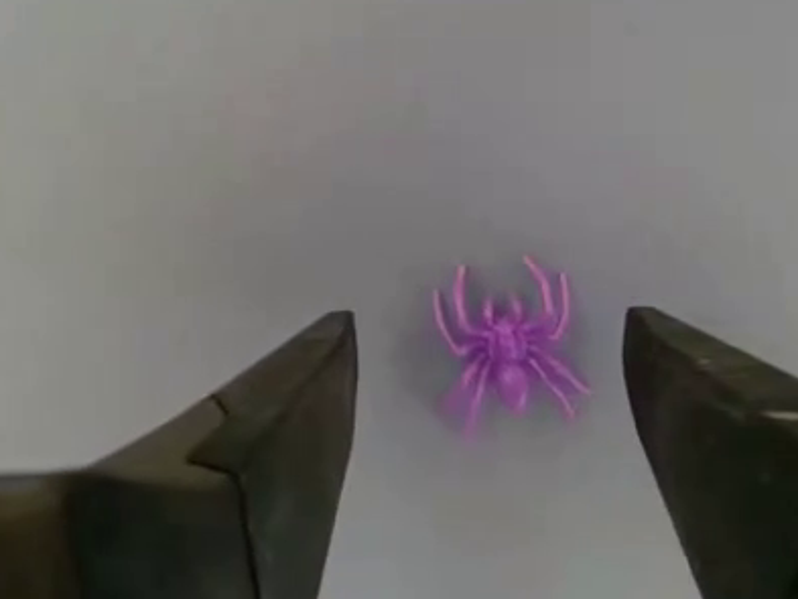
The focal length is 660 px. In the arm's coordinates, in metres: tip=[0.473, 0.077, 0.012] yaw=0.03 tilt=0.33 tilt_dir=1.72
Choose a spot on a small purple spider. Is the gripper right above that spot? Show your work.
Small purple spider: at (504, 358)
Where the gripper would land: (487, 339)
Offset right in the picture ≈ 0.004 m
Offset up in the picture ≈ -0.003 m
Picture right, in the arm's axes = (cos(yaw), sin(yaw)) = (cos(0.03), sin(0.03)) = (1.000, 0.030)
Picture up, in the arm's axes = (-sin(yaw), cos(yaw)) = (-0.030, 1.000)
Move = offset right × picture right + offset up × picture up = 0.004 × (1.000, 0.030) + (-0.003) × (-0.030, 1.000) = (0.004, -0.003) m
Goal = tip + move = (0.473, 0.077) + (0.004, -0.003) = (0.477, 0.074) m
Length of the move = √(0.004² + (-0.003)²) = 0.005 m
Lined up (within 0.02 m)? 0.005 < 0.02, so yes
